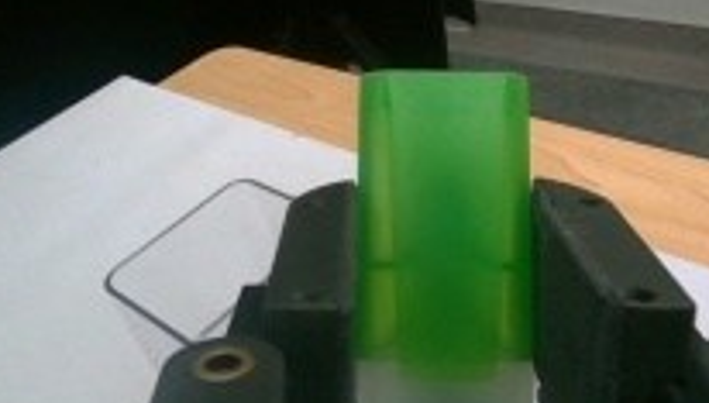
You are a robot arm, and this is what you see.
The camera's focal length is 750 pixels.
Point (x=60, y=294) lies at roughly 0.392 m from the camera.
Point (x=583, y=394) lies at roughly 0.080 m from the camera.
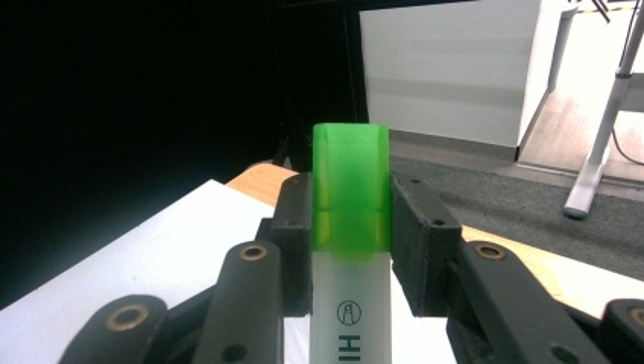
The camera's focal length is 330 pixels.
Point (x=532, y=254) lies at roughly 0.322 m from the camera.
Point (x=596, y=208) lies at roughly 1.205 m from the camera.
